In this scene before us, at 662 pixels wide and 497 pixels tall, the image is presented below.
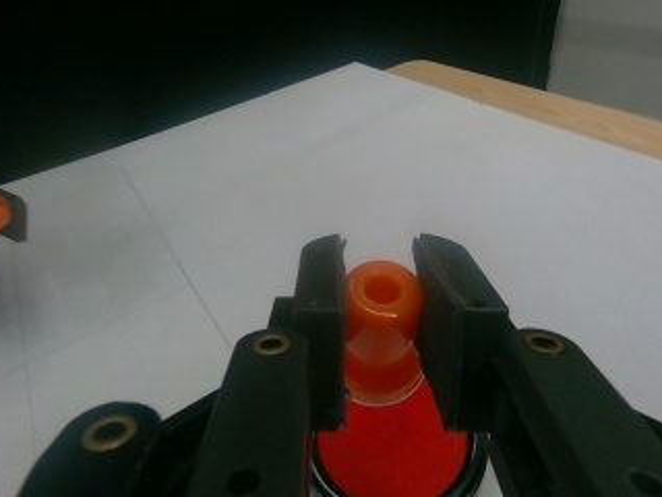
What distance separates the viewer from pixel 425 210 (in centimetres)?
29.1

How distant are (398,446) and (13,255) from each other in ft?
0.99

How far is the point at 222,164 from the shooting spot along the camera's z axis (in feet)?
1.25

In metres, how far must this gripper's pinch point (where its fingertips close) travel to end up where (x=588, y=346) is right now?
0.14

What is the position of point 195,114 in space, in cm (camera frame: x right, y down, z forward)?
(-15.9, -15.7, 53.1)

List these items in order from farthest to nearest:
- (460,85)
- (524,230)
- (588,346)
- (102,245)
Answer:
(460,85)
(102,245)
(524,230)
(588,346)

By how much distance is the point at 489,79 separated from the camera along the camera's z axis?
1.625 feet

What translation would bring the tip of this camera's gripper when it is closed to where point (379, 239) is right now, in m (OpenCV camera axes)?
(0.019, -0.012, 0.164)

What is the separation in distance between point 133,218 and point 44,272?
0.07m

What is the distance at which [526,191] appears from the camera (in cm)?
29.1

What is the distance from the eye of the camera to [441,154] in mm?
344

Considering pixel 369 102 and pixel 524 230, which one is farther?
pixel 369 102

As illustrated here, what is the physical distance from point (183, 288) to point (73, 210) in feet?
0.52

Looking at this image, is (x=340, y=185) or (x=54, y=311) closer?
(x=54, y=311)

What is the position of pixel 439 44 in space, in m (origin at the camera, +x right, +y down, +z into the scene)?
(0.218, -0.408, 0.891)

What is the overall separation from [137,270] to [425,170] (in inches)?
8.20

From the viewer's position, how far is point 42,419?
21.0 centimetres

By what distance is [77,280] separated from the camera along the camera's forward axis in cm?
28.8

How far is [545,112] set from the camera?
409 millimetres

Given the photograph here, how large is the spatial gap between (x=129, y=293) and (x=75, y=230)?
0.10 metres

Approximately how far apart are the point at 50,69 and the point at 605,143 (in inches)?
19.10

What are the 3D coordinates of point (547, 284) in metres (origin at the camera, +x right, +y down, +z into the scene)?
(0.111, 0.019, 0.228)

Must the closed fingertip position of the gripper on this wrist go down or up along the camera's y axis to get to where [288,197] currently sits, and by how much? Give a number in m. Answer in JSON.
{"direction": "up", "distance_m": 0.043}

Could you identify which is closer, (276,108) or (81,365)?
(81,365)

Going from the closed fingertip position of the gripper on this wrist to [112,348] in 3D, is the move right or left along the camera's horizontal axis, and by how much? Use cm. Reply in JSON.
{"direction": "left", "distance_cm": 12.6}

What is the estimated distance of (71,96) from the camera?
44.4 cm

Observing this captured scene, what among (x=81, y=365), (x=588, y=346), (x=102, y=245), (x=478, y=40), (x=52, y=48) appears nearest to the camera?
(x=588, y=346)
